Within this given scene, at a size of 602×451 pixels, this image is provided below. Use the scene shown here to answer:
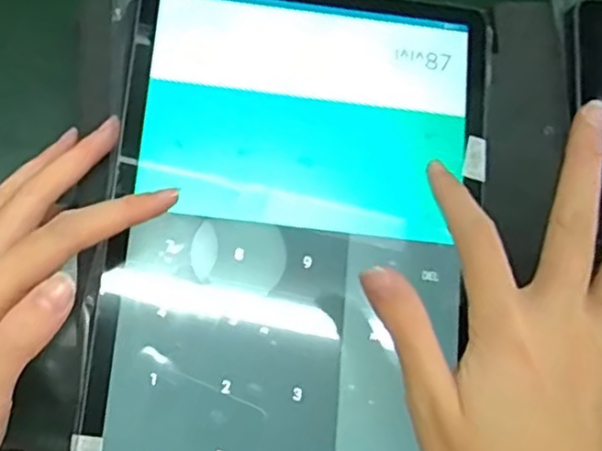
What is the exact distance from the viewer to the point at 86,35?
31.3cm

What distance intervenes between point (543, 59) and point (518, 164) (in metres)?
0.060

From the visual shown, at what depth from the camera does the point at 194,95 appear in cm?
31.1

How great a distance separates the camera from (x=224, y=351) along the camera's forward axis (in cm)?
28.2

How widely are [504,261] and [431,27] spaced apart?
0.130m

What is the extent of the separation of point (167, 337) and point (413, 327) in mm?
100

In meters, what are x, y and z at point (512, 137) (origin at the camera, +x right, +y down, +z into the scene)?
(0.100, -0.041, 0.341)

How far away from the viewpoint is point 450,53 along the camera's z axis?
34.0cm

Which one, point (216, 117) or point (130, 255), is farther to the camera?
point (216, 117)

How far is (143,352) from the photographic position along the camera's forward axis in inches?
10.78

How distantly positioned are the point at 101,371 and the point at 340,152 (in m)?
0.148

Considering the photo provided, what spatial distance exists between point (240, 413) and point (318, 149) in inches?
4.97

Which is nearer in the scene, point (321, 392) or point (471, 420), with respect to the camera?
point (471, 420)

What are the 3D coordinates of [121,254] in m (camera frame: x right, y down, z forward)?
(-0.077, 0.012, 0.283)

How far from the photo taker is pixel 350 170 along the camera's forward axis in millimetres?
322

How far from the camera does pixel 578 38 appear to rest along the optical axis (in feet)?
1.179

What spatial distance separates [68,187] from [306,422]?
0.142 meters

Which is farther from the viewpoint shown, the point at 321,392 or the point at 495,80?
the point at 495,80

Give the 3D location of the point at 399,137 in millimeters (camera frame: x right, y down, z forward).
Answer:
(45, -41, 327)

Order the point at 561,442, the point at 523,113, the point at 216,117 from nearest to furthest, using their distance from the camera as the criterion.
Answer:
the point at 561,442
the point at 216,117
the point at 523,113

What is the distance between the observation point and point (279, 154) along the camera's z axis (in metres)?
0.317

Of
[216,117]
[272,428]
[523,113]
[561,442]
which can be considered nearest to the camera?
[561,442]

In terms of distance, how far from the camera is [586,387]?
25.4 centimetres
